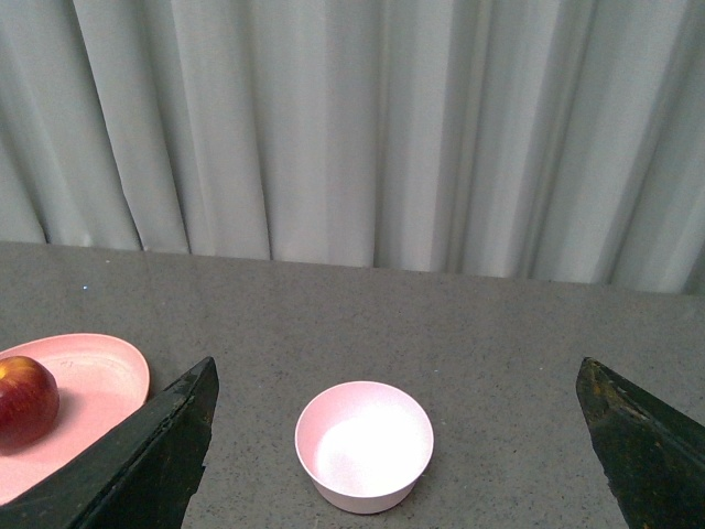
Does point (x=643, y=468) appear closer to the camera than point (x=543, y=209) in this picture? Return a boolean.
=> true
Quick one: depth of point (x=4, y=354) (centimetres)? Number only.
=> 49.3
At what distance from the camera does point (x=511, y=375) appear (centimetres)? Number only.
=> 50.5
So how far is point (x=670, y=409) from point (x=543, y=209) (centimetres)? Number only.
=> 67.0
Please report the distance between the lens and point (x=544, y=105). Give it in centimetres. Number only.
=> 57.2
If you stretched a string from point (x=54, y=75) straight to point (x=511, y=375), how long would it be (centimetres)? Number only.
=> 71.8
